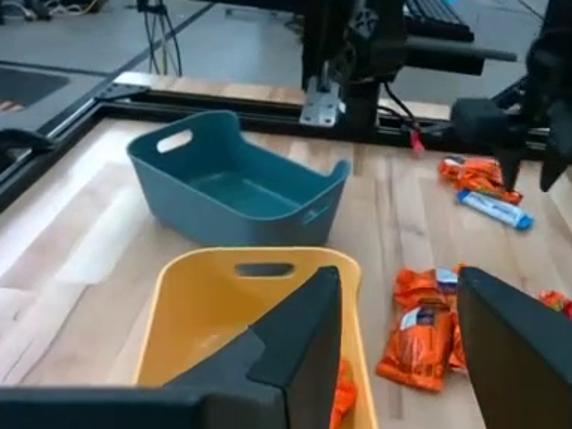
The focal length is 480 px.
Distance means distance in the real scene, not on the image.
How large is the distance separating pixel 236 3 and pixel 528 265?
0.783m

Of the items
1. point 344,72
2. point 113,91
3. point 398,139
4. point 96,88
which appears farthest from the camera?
point 96,88

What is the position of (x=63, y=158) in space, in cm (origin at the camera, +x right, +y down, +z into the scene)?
(-26.6, -6.8, 62.8)

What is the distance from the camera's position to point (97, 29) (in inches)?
151.14

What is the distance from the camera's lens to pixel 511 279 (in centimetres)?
46.5

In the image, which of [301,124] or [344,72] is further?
[301,124]

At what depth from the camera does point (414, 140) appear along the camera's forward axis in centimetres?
67.7

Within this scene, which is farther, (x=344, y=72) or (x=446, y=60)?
(x=446, y=60)

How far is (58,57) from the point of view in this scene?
3.303 metres

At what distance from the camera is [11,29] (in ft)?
12.183

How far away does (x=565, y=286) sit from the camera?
0.457 metres

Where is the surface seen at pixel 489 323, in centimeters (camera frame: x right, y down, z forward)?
(3.6, 2.0, 8.2)

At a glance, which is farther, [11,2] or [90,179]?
[11,2]

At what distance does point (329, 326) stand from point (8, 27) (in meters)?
4.379

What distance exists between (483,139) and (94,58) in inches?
132.07

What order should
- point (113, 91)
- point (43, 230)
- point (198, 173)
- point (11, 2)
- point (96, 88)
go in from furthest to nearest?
point (11, 2), point (96, 88), point (113, 91), point (198, 173), point (43, 230)

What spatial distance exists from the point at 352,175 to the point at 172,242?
0.246 metres

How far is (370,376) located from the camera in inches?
14.78

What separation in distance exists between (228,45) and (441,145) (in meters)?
3.061

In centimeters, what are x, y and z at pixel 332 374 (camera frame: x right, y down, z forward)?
(0.9, 3.0, 9.1)

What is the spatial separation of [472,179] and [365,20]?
24.3 cm

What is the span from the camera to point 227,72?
3.038 meters

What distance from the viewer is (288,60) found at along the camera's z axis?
328.3 centimetres
